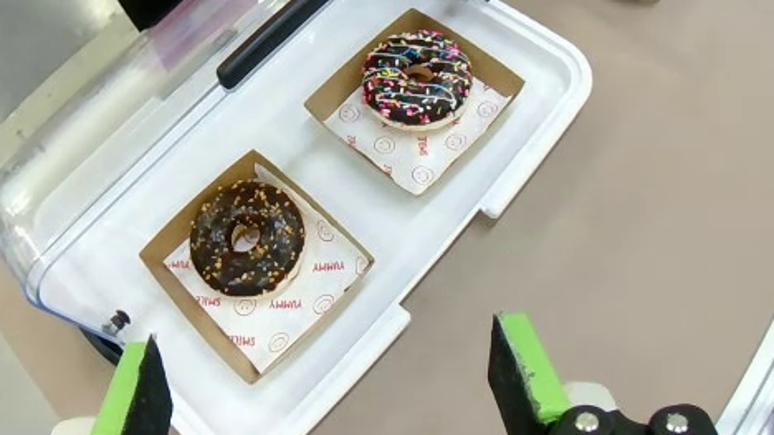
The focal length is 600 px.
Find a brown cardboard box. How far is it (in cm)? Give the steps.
Pixel: (172, 235)
Endpoints: (195, 326), (318, 203)
Span in pixels = √((318 − 195)² + (326 − 203)²) = 174 px
True span ≈ 13.5 cm
Depth = focal length × true span ÷ span in pixels = 600 × 13.5 ÷ 174 = 46.6 cm
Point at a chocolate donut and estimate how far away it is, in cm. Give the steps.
Pixel: (247, 207)
Endpoints: (247, 181), (247, 295)
Span in pixels = 295 − 181 = 114 px
True span ≈ 9.2 cm
Depth = focal length × true span ÷ span in pixels = 600 × 9.2 ÷ 114 = 48.4 cm
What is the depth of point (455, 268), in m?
0.455
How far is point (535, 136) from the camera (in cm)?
46.7
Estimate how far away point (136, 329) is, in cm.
45.3
